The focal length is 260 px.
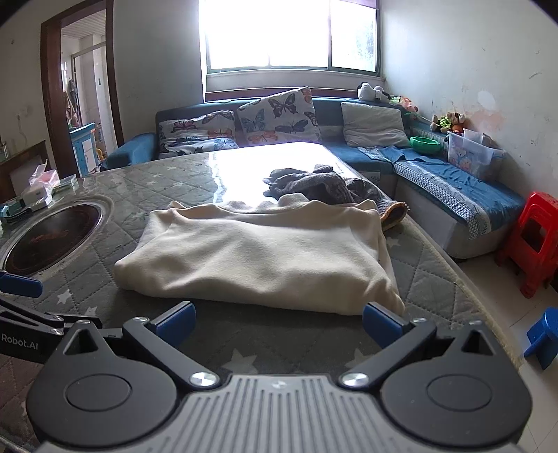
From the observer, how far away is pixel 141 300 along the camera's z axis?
0.220 meters

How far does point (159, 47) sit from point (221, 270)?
2.308 metres

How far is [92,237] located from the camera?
0.321 m

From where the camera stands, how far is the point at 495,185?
128.3 cm

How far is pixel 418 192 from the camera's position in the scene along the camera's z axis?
4.728 ft

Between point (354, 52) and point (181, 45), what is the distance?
205.4 centimetres

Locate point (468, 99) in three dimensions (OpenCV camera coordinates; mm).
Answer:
(1566, -1176, 1476)

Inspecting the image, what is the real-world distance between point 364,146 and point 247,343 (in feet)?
6.754

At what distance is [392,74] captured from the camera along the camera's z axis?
7.834 ft

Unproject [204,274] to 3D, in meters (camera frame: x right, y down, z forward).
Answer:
(-0.064, 0.028, 0.214)

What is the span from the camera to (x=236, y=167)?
525 millimetres

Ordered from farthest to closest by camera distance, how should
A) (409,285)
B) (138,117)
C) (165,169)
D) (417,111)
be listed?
1. (417,111)
2. (138,117)
3. (165,169)
4. (409,285)

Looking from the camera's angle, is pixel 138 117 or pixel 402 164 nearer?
pixel 402 164

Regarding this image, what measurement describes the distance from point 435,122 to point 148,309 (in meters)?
2.504

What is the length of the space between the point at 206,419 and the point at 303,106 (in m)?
2.162

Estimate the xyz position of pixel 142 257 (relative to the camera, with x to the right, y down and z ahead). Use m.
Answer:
(-0.132, 0.016, 0.225)

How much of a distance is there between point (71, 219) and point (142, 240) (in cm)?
28.0

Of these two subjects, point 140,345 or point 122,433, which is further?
point 140,345

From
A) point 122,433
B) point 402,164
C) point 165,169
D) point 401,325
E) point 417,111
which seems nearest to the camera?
point 122,433

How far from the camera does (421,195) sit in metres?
1.413

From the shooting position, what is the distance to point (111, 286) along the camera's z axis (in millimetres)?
237

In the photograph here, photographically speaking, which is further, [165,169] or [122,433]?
[165,169]

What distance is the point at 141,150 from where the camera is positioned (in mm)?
1468
